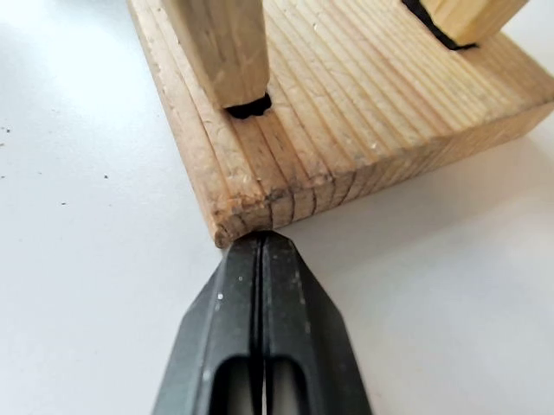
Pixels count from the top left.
- the spot at [275, 183] camera distance: 3.1 inches.
- estimated depth of the spot at [463, 252]: 4.0 inches.
- the spot at [175, 231] z-depth: 3.8 inches.
- the spot at [341, 226] vs the spot at [268, 196] closest: The spot at [268, 196].
- the spot at [439, 114] z distance from camera: 3.7 inches.
